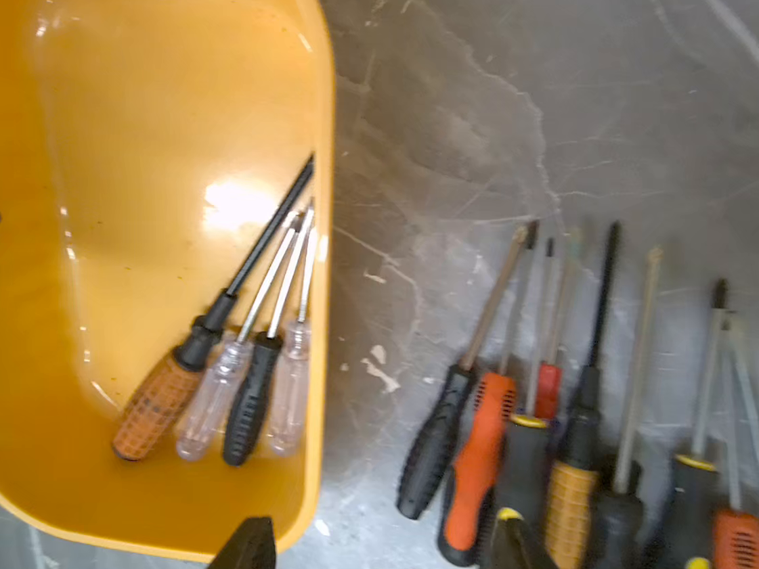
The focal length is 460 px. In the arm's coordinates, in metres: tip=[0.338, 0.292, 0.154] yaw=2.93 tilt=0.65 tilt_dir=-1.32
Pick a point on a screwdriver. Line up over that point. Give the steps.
Screwdriver: pixel (439, 434)
Going straight down, the gripper lands at: (463, 424)
Gap right in the image ≈ -0.011 m
Gap up in the image ≈ -0.004 m
Image right, in the arm's axes = (cos(yaw), sin(yaw)) = (cos(2.93), sin(2.93)) = (-0.978, 0.210)
Image up, in the arm's axes = (-sin(yaw), cos(yaw)) = (-0.210, -0.978)
Move = gap right × image right + gap up × image up = -0.011 × (-0.978, 0.210) + (-0.004) × (-0.210, -0.978) = (0.012, 0.002) m
Target = tip + move = (0.338, 0.292) + (0.012, 0.002) = (0.350, 0.294) m
Length of the move = √(0.012² + 0.002²) = 0.012 m
Lined up to begin with (within 0.02 m)? 0.012 < 0.02, so yes
